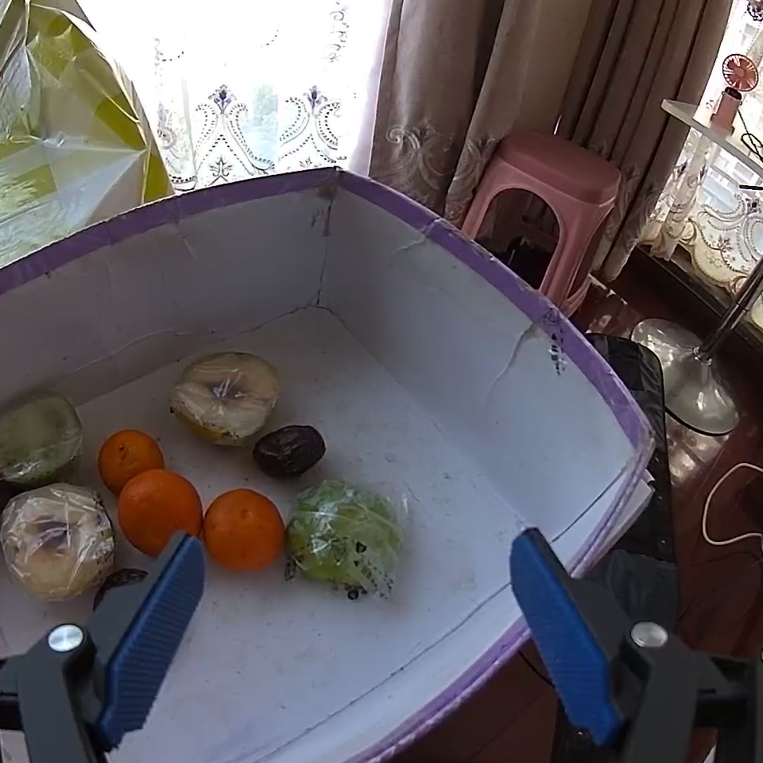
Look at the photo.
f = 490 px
> For the orange seen at [243, 533] to reach the location of the dark wrinkled fruit seen at [288, 451], what distances along the camera's left/right, up/down and forward/back are needed? Report lengths in centimeters. Count right and up and forward as positive.
[1.6, 3.6, 3.7]
> Does the dark wrinkled fruit seen at [288, 451] have a width above 9 centimeters? Return a boolean.
False
